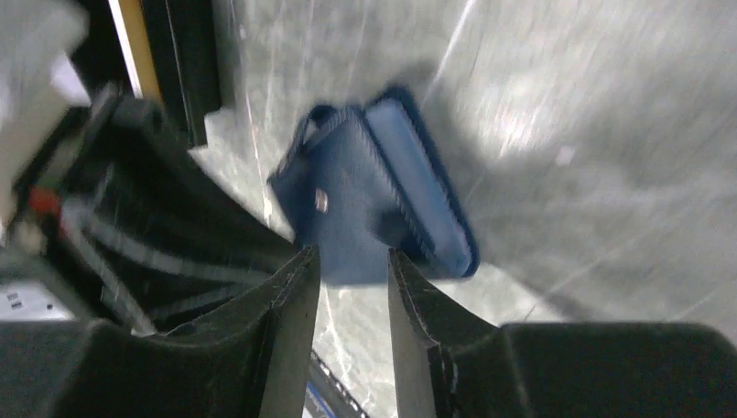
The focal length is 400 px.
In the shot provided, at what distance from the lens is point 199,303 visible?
0.18 metres

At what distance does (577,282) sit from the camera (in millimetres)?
120

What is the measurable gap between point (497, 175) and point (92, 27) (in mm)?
250

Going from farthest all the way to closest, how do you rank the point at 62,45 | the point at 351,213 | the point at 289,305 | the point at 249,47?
the point at 249,47 > the point at 351,213 > the point at 62,45 > the point at 289,305

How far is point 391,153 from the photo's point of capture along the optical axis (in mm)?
141

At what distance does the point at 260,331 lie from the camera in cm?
7.3

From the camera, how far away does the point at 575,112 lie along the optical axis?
0.10 m

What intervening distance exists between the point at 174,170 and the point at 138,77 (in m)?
0.12

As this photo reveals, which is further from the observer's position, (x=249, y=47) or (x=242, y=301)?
(x=249, y=47)

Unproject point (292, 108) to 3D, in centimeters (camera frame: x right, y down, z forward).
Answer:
(-4.3, -5.6, 22.1)

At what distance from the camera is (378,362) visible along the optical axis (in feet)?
0.83

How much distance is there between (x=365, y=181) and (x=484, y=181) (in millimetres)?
43

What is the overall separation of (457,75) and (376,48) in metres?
0.04

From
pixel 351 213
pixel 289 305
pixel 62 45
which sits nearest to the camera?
pixel 289 305

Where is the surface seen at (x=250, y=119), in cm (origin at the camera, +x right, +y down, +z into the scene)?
(-8.2, -6.2, 27.5)

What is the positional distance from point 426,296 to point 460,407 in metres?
0.05

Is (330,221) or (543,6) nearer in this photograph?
(543,6)

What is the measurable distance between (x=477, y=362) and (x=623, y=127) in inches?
3.29

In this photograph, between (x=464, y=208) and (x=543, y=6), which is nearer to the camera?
(x=543, y=6)

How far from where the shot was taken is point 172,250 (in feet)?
0.54

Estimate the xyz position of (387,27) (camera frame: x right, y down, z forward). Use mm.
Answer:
(7, -66, 144)

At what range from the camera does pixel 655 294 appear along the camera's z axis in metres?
0.10

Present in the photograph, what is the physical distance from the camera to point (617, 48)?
0.09 meters
